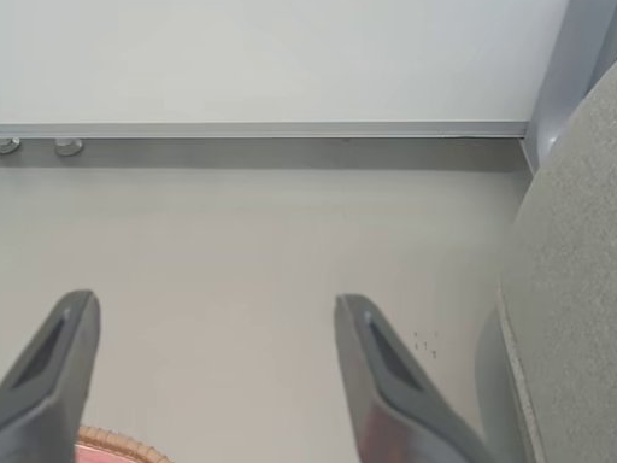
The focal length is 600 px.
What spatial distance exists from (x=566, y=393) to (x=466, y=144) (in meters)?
0.478

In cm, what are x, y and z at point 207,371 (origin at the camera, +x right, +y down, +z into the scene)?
(-9.2, 12.9, 53.4)

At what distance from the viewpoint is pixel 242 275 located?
0.619m

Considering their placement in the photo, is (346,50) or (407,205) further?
(407,205)

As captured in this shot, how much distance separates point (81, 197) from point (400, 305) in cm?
39.7

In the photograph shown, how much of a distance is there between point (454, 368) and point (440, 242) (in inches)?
6.05

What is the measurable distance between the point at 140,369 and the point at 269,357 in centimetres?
12.1

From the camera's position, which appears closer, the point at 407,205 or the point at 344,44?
the point at 344,44

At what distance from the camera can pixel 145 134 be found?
2.266ft

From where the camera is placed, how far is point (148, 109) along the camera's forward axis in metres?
0.664

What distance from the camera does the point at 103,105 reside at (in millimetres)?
661

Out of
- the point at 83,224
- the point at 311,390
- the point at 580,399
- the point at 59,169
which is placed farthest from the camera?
the point at 59,169

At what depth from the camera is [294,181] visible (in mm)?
725

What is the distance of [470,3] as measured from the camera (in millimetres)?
592

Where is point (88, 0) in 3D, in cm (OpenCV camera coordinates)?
(-21.8, -23.2, 57.5)

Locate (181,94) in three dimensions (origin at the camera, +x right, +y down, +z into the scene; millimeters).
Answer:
(-141, -152, 654)

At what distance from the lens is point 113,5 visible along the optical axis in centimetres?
58.0

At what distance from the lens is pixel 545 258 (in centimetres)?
38.4

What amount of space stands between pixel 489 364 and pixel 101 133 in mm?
484

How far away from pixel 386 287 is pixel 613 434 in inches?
12.88

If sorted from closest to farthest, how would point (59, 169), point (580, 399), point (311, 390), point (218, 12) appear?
point (580, 399), point (311, 390), point (218, 12), point (59, 169)

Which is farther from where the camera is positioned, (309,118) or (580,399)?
(309,118)

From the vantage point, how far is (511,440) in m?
0.504
